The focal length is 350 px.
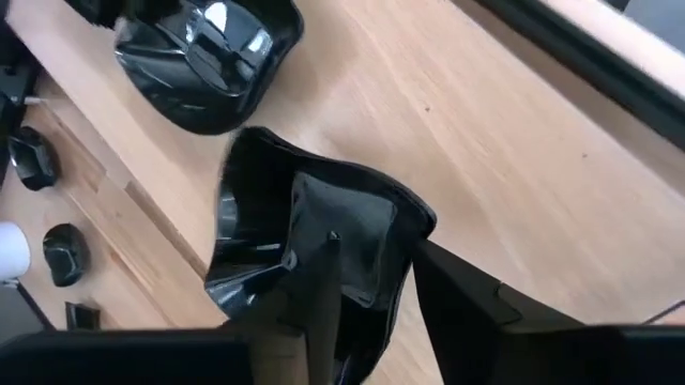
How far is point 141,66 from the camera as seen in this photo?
18.1 cm

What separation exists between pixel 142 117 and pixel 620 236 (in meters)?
0.26

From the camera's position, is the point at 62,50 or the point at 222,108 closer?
the point at 222,108

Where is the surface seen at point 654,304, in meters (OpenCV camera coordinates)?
(0.114, 0.042, 0.128)

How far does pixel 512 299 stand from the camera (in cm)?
6.6

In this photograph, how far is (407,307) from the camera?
0.17m

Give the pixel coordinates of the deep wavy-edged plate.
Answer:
(308, 249)

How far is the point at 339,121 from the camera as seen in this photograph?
0.17 m

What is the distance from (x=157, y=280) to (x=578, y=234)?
0.48m

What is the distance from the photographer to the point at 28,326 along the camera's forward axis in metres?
0.60

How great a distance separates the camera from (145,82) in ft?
0.60

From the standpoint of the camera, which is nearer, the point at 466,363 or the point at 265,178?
the point at 466,363

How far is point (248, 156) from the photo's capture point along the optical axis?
5.60 inches

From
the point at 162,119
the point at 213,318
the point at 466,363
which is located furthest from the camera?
the point at 213,318

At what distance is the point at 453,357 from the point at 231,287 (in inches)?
4.46

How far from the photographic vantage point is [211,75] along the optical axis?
16.8 cm

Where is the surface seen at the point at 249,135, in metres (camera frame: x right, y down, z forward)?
(-0.040, -0.023, 0.138)

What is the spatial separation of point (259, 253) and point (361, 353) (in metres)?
0.06
